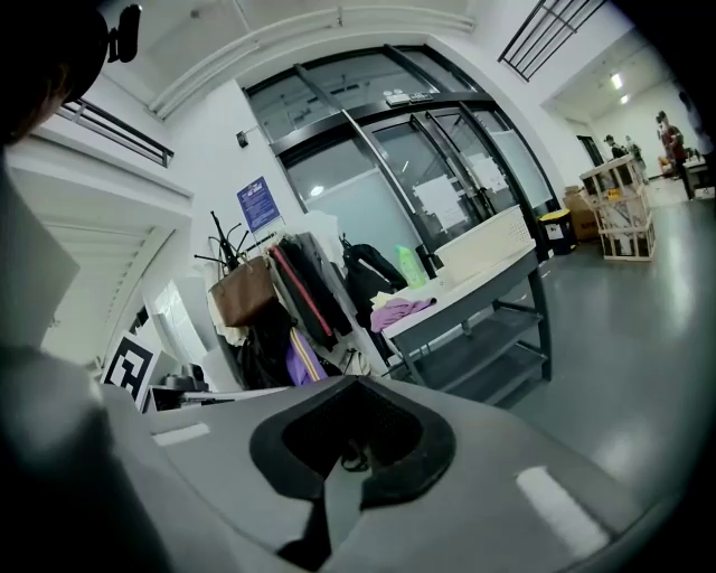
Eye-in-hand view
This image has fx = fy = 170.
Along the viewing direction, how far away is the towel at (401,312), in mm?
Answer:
Roughly 539 millimeters.
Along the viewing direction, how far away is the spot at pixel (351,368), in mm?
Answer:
Roughly 1062 millimeters.
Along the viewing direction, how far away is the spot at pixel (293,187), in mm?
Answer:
Roughly 1573 millimeters.
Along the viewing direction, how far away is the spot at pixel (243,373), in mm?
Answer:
Roughly 740 millimeters.
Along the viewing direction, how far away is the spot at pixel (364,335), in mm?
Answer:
Roughly 1422 millimeters.
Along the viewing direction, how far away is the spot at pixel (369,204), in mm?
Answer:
Roughly 1634 millimeters.
